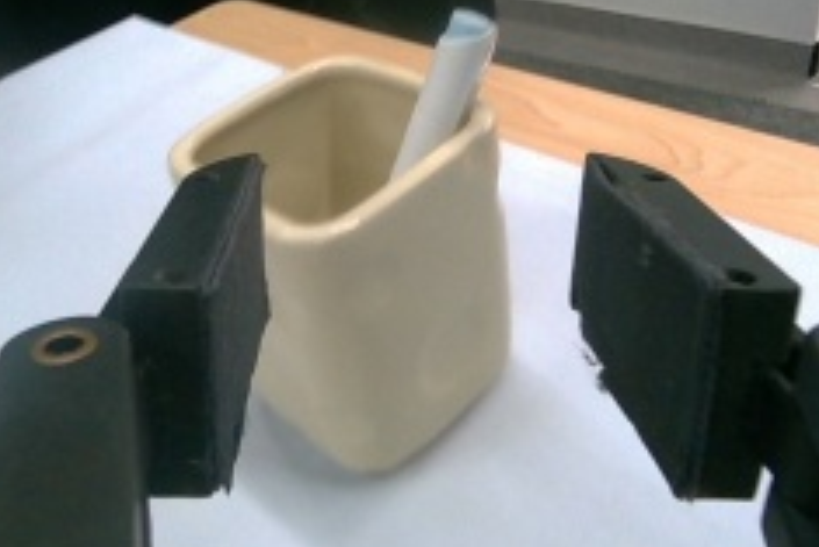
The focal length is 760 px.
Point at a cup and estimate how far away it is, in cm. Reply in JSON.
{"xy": [385, 357], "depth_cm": 21.5}
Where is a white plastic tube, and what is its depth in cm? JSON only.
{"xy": [465, 43], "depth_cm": 19.7}
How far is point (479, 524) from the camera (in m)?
0.229
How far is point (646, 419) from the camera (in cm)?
8.3
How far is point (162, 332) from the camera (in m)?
0.072
